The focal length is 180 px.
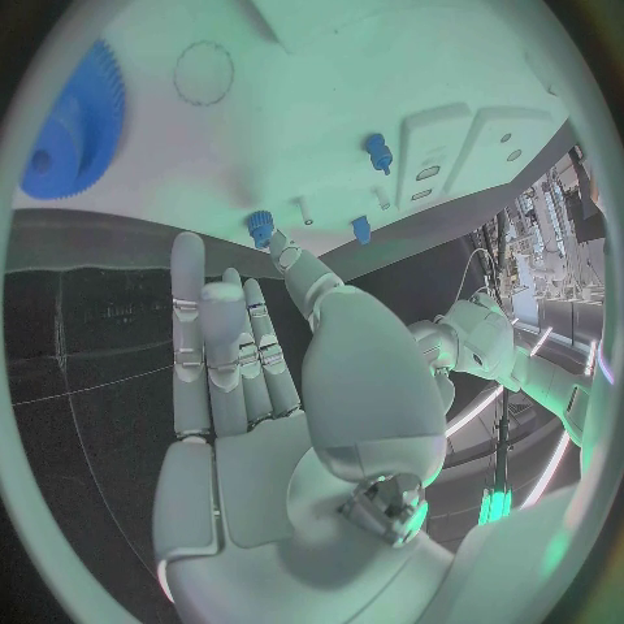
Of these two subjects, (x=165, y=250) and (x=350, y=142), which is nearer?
(x=350, y=142)

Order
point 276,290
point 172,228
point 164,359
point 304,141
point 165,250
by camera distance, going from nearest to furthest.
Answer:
point 304,141
point 172,228
point 165,250
point 164,359
point 276,290

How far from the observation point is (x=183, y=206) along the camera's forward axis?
9.4 cm

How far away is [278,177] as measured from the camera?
0.351 ft

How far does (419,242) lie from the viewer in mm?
394

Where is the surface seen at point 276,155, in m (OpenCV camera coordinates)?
(-0.019, -0.075, 0.089)

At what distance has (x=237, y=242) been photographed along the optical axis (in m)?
0.170

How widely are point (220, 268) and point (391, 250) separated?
1.280ft

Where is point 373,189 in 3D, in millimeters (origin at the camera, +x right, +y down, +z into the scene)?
(65, -96, 148)

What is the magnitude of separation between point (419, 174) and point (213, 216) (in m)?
0.178

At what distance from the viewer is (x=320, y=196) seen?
144 mm

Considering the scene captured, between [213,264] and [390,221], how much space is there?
0.253m

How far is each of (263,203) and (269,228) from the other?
0.018 m

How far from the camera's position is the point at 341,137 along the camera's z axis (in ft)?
0.284

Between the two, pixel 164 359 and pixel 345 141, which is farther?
pixel 164 359

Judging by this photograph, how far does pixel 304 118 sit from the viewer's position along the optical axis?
0.071 metres

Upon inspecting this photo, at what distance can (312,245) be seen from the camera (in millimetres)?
246
